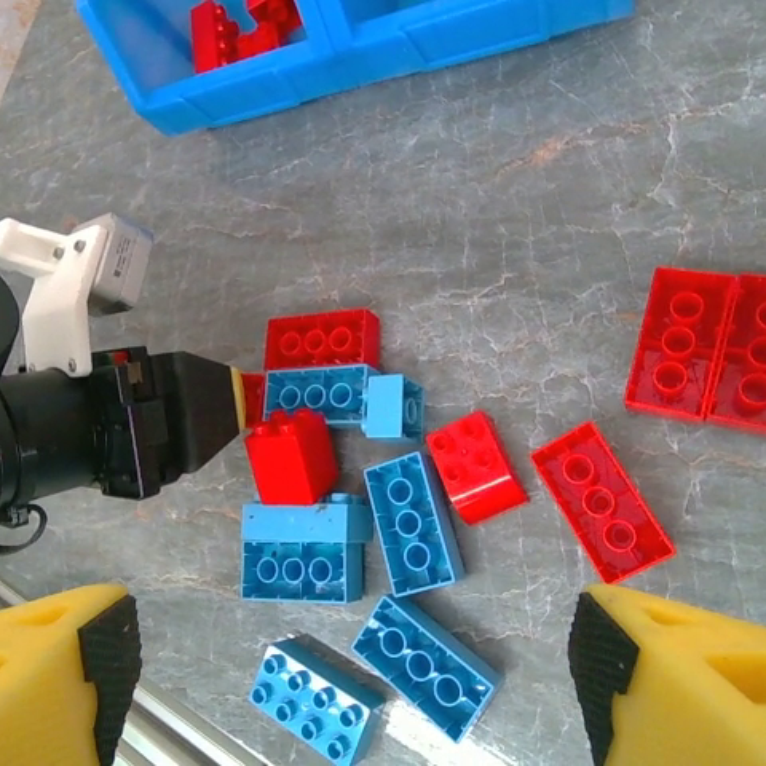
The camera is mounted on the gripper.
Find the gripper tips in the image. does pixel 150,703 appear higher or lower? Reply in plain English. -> In the image, pixel 150,703 appears lower than the gripper tips.
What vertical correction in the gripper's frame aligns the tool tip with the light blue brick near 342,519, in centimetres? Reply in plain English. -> For the arm to point straight at the light blue brick near 342,519, its up/down shift in gripper coordinates is 12.5 centimetres down.
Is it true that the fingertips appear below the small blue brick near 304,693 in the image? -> No.
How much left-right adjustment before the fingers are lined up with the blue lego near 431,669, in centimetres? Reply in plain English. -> To line the gripper up with the blue lego near 431,669, it needs to move 3.6 centimetres to the right.
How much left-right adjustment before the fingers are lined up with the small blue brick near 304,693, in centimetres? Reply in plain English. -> To line the gripper up with the small blue brick near 304,693, it needs to move 2.4 centimetres to the left.
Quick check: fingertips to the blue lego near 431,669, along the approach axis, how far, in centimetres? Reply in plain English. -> The blue lego near 431,669 lies ahead of the gripper tips, along the gripper axis, by 12.7 centimetres.
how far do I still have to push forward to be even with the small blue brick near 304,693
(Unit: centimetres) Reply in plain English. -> Along where the gripper points, the separation between its tips and the small blue brick near 304,693 is 14.1 centimetres.
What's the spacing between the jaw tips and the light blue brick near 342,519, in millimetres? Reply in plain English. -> Measured from the fingertips, the light blue brick near 342,519 is 218 millimetres away.
